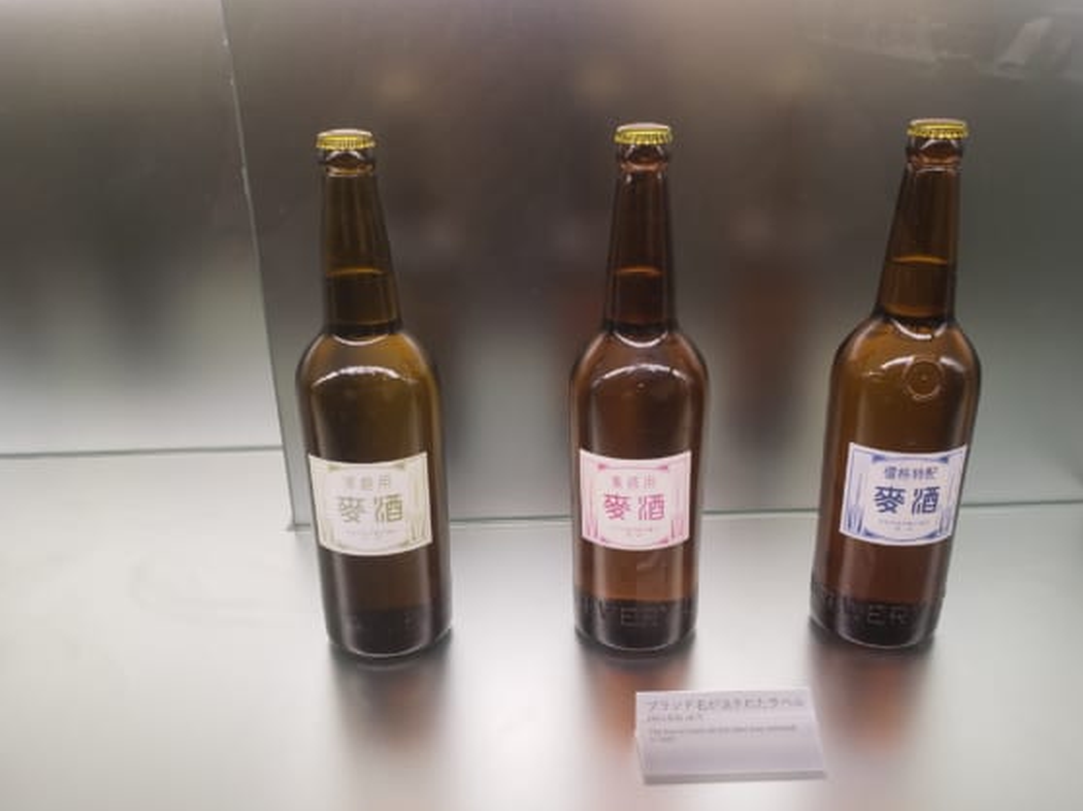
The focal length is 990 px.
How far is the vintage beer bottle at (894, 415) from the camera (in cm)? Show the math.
Endpoints: (935, 118), (874, 648)
Actual span ≈ 29.8 cm
Apparent span = √((935 - 874)² + (648 - 118)²) = 533 px
Depth = focal length · actual span / apparent span = 990 · 29.8 / 533 = 55.4 cm
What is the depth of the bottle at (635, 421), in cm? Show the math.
Endpoints: (639, 121), (635, 654)
Actual span ≈ 29.8 cm
Apparent span = √((639 - 635)² + (654 - 121)²) = 533 px
Depth = focal length · actual span / apparent span = 990 · 29.8 / 533 = 55.4 cm
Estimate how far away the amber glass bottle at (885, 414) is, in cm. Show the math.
Endpoints: (938, 117), (871, 647)
Actual span ≈ 29.7 cm
Apparent span = √((938 - 871)² + (647 - 117)²) = 534 px
Depth = focal length · actual span / apparent span = 990 · 29.7 / 534 = 55.1 cm
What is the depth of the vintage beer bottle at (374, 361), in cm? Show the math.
Endpoints: (334, 128), (400, 658)
Actual span ≈ 29.6 cm
Apparent span = √((400 - 334)² + (658 - 128)²) = 534 px
Depth = focal length · actual span / apparent span = 990 · 29.6 / 534 = 54.9 cm
